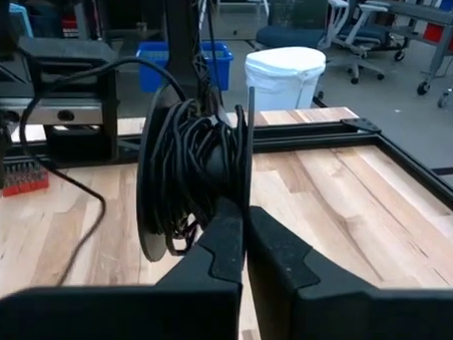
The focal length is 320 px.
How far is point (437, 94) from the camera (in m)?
3.021
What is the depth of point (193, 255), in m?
0.069
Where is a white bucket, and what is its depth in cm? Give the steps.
Location: (284, 69)
Endpoints: (247, 80), (319, 77)
Apparent size = √((319 - 247)² + (80 - 77)²) = 72 px
Real size ≈ 37.7 cm
Depth = focal length × real size / apparent size = 320 × 37.7 / 72 = 167.6 cm
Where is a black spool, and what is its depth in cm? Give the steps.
Location: (194, 158)
Endpoints: (139, 173), (251, 176)
Apparent size = √((251 - 139)² + (176 - 173)²) = 112 px
Real size ≈ 4.0 cm
Depth = focal length × real size / apparent size = 320 × 4.0 / 112 = 11.4 cm
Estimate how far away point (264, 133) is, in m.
0.645
